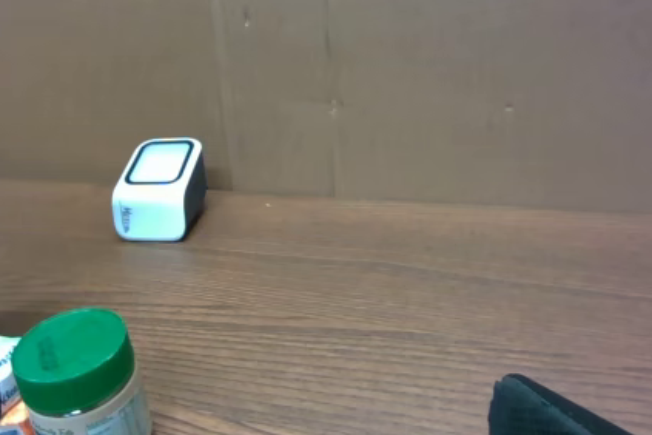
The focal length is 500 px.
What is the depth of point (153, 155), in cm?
61.6
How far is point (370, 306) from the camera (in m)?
0.43
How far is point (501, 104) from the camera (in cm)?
53.2
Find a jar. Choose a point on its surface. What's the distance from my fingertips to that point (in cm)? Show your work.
Where the fingertips would meet: pixel (251, 397), depth ≈ 9.5 cm
Jar: pixel (74, 363), depth ≈ 27.0 cm
Forward = object depth - fingertip depth = 27.0 - 9.5 = 17.5 cm
Right of the fingertips ≈ -9.6 cm
Down from the fingertips ≈ 4.6 cm
Straight-line distance = √(forward² + right² + down²) = √(17.5² + (-9.6)² + 4.6²) = 20.5 cm
